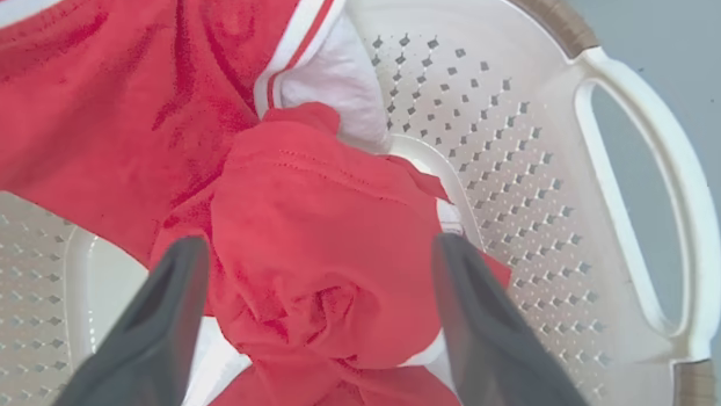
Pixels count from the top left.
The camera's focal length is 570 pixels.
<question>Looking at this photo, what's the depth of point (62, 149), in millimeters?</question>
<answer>about 221 millimeters</answer>
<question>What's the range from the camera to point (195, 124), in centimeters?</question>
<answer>about 24.5 centimeters</answer>
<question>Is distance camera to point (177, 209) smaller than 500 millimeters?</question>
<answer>yes</answer>
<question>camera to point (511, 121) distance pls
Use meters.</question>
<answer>about 0.268 meters</answer>
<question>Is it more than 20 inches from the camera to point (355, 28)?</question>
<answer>no</answer>
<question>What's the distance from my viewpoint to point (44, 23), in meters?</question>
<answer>about 0.191 meters</answer>
